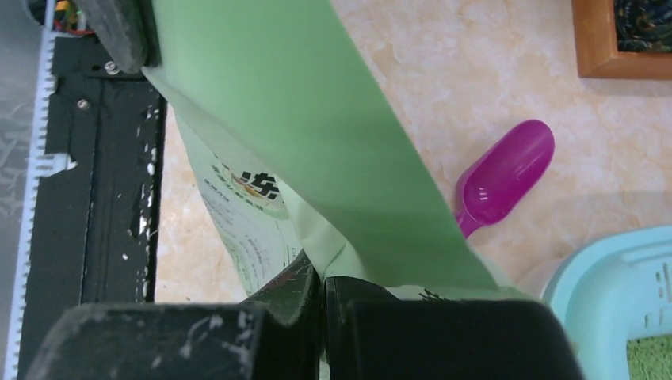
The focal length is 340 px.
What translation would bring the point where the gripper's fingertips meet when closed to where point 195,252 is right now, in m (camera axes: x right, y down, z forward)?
(-0.144, 0.043, 0.209)

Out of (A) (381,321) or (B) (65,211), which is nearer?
(A) (381,321)

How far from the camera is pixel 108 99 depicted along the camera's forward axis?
368mm

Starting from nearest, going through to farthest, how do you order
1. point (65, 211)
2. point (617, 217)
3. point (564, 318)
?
point (564, 318) → point (65, 211) → point (617, 217)

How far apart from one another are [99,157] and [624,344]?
49.6 centimetres

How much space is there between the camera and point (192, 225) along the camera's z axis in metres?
0.361

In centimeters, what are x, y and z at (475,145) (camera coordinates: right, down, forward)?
(15.7, -5.3, 38.7)

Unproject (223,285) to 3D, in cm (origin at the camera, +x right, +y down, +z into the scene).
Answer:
(-11.7, 9.7, 35.6)

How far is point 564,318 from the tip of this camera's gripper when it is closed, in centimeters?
22.8

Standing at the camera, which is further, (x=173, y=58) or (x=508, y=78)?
(x=508, y=78)

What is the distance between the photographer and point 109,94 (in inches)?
14.54

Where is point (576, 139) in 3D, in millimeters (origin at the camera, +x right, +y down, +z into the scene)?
(280, -61, 395)

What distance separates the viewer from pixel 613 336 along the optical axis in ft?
0.801

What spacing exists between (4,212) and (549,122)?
600mm

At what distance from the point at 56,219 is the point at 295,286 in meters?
0.381

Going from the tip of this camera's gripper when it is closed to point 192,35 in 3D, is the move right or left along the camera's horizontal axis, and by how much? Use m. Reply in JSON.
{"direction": "left", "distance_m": 0.020}

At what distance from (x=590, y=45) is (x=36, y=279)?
643 mm

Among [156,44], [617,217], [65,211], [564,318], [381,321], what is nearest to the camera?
[381,321]

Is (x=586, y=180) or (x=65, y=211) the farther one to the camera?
(x=586, y=180)

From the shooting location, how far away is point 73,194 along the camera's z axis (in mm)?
352

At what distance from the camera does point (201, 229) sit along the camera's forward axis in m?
0.362

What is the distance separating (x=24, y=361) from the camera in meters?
0.330

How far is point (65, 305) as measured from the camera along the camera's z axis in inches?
13.29

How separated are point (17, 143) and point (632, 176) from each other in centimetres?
68.2

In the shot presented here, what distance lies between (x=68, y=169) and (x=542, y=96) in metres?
0.532

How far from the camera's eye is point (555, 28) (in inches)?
16.14

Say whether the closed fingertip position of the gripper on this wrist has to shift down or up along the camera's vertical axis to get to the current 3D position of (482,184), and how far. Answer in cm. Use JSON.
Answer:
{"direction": "up", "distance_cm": 2.9}
